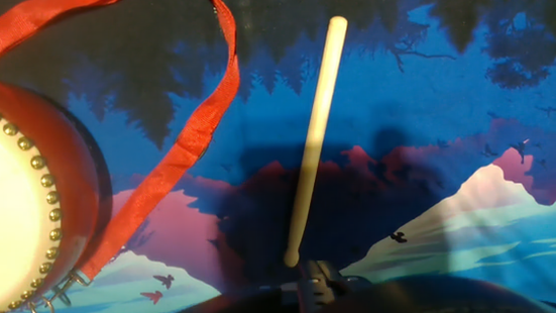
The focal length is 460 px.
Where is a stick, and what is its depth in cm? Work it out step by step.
Location: (337, 28)
Opposite edges: (290, 267), (339, 17)
Size in pixels = √((339 - 290)² + (267 - 17)²) = 255 px
Actual size ≈ 23.1 cm
Distance = focal length · actual size / size in pixels = 460 · 23.1 / 255 = 41.7 cm
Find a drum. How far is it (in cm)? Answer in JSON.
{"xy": [5, 177], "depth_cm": 30.3}
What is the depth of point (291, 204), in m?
0.43
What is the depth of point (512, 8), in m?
0.40
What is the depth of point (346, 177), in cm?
42.3
